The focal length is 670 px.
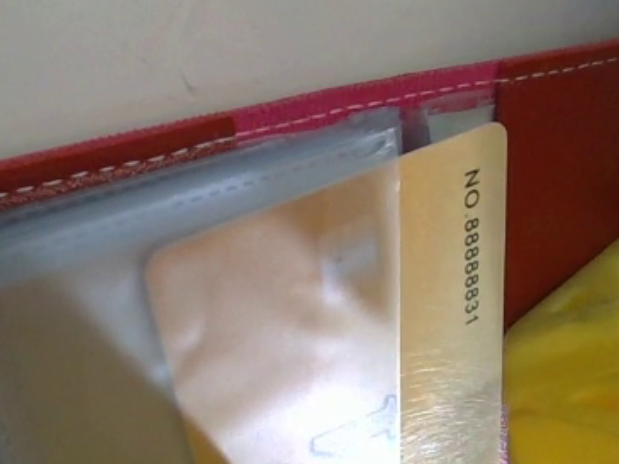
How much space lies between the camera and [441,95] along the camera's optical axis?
9.7cm

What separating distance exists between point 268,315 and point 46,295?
26 mm

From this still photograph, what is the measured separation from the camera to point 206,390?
0.254ft

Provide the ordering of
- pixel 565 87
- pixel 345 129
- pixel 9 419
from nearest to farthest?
1. pixel 9 419
2. pixel 345 129
3. pixel 565 87

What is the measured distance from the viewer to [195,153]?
0.257ft

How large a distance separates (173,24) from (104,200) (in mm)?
22

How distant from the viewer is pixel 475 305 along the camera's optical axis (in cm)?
10.3

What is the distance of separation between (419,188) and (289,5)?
2.8 cm

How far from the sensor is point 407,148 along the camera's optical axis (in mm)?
93

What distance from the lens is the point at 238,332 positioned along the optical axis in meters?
0.078

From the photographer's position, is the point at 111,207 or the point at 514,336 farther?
the point at 514,336

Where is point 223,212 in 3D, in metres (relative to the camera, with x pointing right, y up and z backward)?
(-0.010, 0.002, -0.074)

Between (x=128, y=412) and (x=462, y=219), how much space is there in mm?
53

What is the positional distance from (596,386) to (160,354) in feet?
0.202

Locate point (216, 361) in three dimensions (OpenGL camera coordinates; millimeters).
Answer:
(-11, -15, -77)

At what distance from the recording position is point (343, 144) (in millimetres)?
83

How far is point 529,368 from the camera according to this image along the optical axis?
109 millimetres

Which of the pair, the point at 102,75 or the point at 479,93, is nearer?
the point at 102,75

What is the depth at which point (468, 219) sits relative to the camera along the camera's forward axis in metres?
0.097

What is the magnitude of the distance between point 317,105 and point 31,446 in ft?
0.177

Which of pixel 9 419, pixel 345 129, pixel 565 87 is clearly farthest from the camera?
pixel 565 87

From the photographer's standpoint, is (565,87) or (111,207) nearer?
(111,207)

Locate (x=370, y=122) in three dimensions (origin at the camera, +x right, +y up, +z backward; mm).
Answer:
(8, 14, -90)
